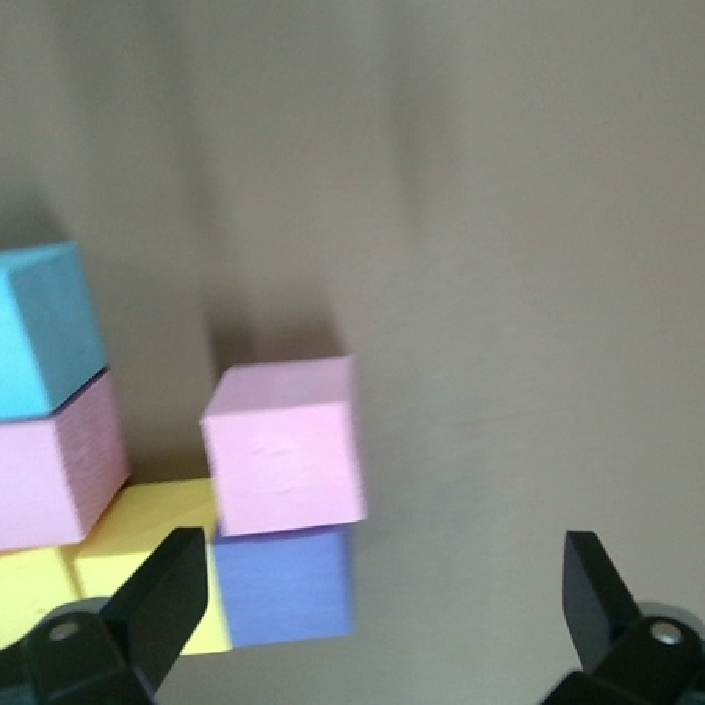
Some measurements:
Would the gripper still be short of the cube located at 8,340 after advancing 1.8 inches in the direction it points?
yep
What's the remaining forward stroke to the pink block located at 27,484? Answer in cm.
9.2 centimetres
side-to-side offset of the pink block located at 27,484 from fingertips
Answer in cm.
15.9 centimetres left
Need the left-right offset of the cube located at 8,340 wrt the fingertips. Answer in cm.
15.6 centimetres left
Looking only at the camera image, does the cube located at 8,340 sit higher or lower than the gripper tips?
higher
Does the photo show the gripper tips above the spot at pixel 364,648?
yep
